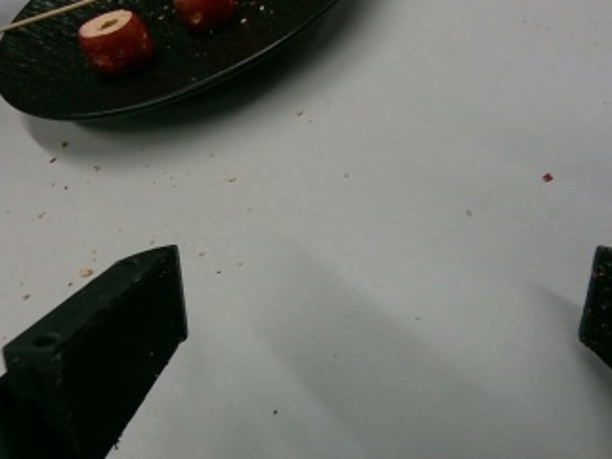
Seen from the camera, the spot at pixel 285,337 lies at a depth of twelve centimetres.
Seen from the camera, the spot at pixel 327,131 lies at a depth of sixteen centimetres.
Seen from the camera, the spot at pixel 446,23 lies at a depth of eighteen centimetres.
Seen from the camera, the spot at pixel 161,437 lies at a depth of eleven centimetres.
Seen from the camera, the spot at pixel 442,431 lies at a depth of nine centimetres.
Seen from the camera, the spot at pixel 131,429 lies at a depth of twelve centimetres.
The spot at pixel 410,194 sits thirteen centimetres from the camera.
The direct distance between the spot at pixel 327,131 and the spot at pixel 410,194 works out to five centimetres.
